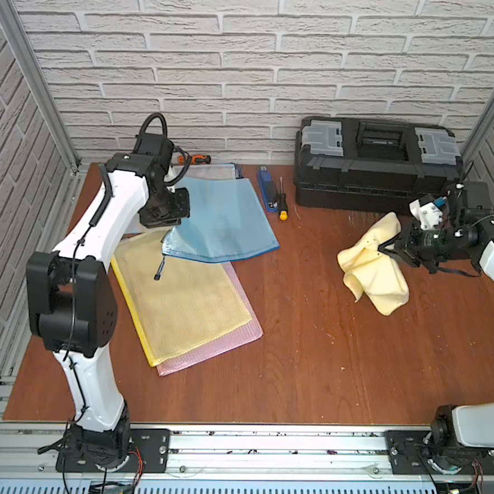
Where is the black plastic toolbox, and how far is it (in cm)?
(348, 163), 99.6 cm
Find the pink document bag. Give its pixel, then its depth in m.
(251, 332), 0.895 m
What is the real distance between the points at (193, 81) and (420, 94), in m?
0.606
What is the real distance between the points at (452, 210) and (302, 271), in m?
0.409
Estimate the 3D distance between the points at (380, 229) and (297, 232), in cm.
27.8
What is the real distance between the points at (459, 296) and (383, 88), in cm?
55.5
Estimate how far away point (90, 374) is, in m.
0.558
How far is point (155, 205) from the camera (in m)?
0.751
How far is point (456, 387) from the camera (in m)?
0.840
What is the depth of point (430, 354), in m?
0.876
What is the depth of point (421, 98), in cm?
110.4
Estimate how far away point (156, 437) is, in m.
0.766
